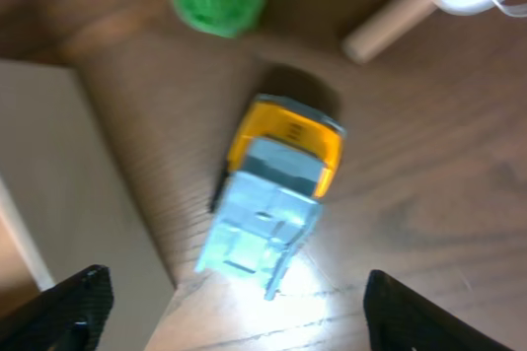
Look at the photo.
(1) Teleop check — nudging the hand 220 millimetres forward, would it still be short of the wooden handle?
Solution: Nope.
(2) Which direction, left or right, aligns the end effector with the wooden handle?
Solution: Right.
